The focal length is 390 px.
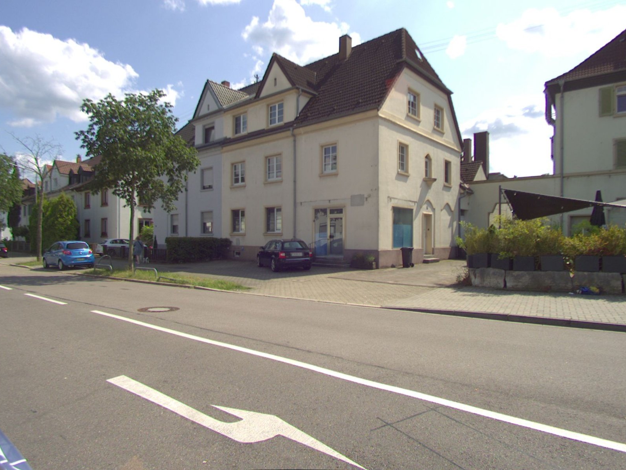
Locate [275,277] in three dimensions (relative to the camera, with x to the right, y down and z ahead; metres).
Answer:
(-1.52, 1.66, 15.60)

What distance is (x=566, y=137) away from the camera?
24044 millimetres

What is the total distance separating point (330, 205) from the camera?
19.9 m

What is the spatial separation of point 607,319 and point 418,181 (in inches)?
581

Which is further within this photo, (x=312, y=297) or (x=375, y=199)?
(x=375, y=199)

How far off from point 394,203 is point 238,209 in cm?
1021

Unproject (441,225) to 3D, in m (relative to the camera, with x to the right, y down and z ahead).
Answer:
(7.77, -0.57, 23.97)

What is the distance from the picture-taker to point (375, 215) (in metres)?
18.3

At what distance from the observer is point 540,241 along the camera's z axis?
11.3 metres

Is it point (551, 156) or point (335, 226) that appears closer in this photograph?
point (335, 226)

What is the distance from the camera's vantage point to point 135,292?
11545 millimetres

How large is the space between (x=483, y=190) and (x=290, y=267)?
54.7 feet

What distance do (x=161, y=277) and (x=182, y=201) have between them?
14410mm

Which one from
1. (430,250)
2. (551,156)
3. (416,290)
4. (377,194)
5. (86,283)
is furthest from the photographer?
(551,156)

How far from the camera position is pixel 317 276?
15759mm

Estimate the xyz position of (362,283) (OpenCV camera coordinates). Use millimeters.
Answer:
(1714, 1621, 13551)

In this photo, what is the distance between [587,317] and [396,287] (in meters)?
5.63

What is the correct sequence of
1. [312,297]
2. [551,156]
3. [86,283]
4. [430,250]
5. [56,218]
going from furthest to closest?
[56,218]
[551,156]
[430,250]
[86,283]
[312,297]

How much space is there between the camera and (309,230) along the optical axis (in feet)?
68.3

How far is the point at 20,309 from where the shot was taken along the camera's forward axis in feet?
27.0

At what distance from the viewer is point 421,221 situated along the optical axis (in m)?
21.8

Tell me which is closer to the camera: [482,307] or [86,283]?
[482,307]

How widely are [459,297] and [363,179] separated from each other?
30.8ft
